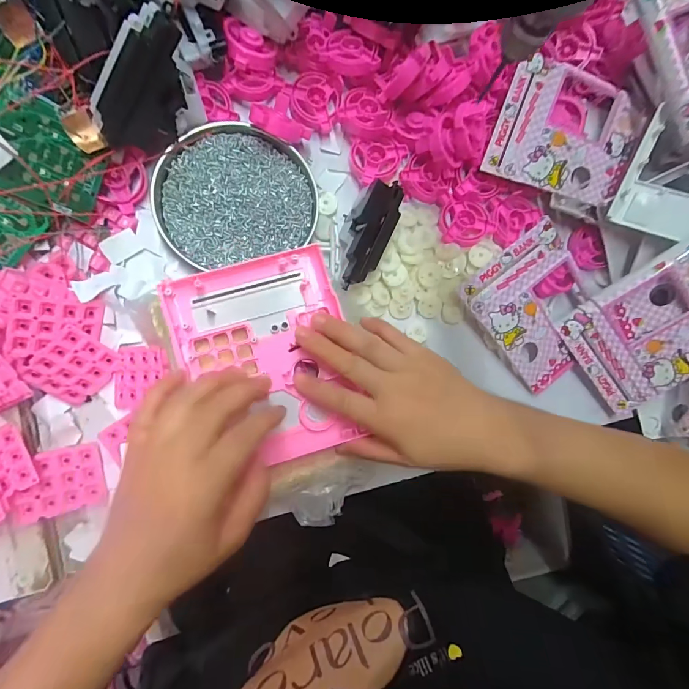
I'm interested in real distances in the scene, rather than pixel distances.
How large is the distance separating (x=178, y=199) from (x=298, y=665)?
35.3cm

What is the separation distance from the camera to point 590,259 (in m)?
0.398

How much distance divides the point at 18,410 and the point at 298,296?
242 mm

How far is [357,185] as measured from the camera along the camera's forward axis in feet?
1.221

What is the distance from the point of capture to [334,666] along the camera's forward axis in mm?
209

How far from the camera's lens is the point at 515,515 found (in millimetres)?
966

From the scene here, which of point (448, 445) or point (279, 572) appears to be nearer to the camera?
point (448, 445)

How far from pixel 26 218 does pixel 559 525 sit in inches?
45.15

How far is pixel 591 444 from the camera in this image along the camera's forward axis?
280mm

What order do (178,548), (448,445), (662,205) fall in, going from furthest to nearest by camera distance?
(662,205)
(448,445)
(178,548)

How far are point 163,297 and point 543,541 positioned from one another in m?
1.084

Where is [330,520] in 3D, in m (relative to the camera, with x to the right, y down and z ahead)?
(-0.012, 0.148, 0.315)

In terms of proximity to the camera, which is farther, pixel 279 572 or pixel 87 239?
pixel 279 572

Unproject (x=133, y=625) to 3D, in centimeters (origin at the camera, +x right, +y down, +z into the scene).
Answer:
(-11.9, 15.8, 21.0)

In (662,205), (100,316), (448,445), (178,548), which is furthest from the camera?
(662,205)

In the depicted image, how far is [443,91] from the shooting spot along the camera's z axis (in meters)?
0.360

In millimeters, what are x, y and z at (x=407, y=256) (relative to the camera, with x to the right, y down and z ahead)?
(61, -85, 365)

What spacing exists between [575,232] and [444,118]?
18.5cm

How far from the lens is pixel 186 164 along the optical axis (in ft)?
1.084

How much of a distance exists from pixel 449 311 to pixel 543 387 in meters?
0.125

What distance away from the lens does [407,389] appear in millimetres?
282

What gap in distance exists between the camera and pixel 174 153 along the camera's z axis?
326 mm

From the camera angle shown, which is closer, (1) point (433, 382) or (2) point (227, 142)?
(1) point (433, 382)
